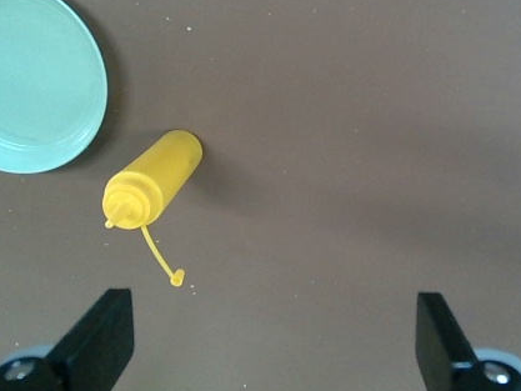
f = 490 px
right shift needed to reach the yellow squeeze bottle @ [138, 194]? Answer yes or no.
no
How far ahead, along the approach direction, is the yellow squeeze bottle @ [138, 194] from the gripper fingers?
The yellow squeeze bottle @ [138, 194]: 8 in.
